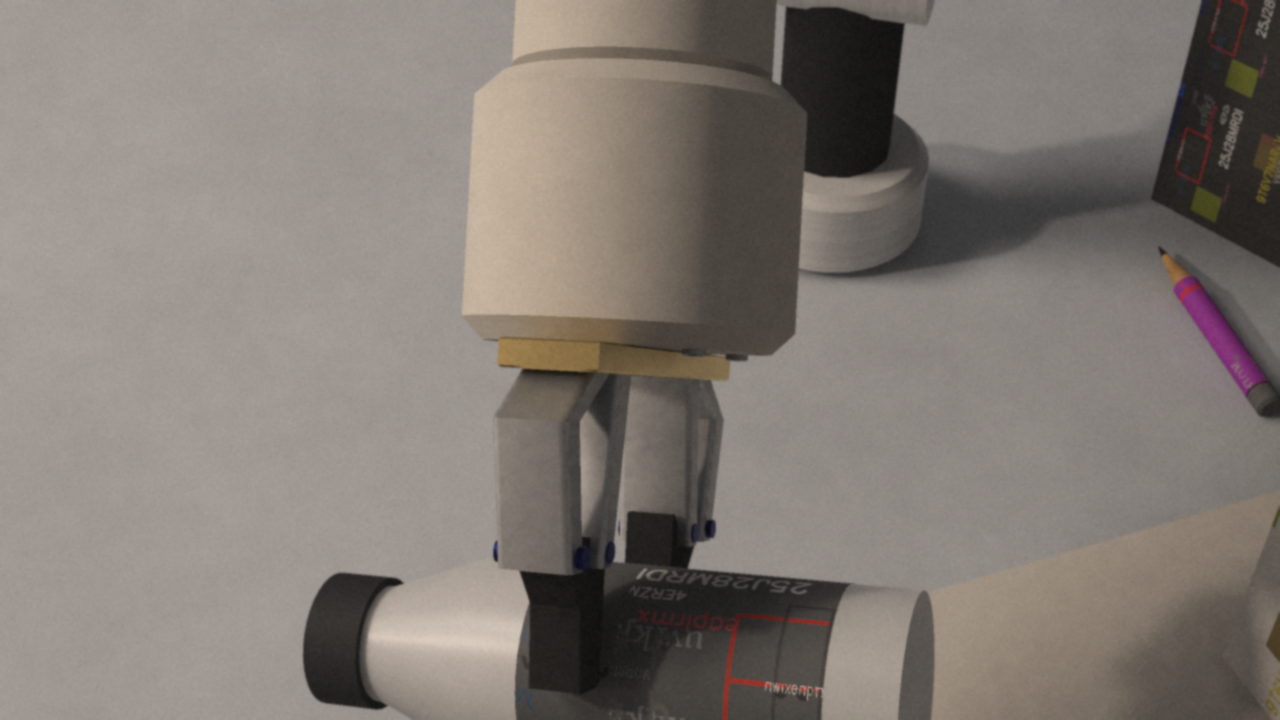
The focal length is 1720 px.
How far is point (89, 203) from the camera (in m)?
0.65
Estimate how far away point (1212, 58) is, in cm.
60.3
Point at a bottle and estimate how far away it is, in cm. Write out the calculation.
Location: (646, 647)
Edge pixels: (304, 638), (933, 638)
Span in the image = 933 − 304 = 629 px
Actual span ≈ 13.8 cm
Distance from the camera = focal length × actual span / span in the image = 1720 × 13.8 / 629 = 37.7 cm
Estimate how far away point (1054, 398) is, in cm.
57.6
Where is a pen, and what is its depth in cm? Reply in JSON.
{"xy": [1223, 339], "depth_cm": 58.4}
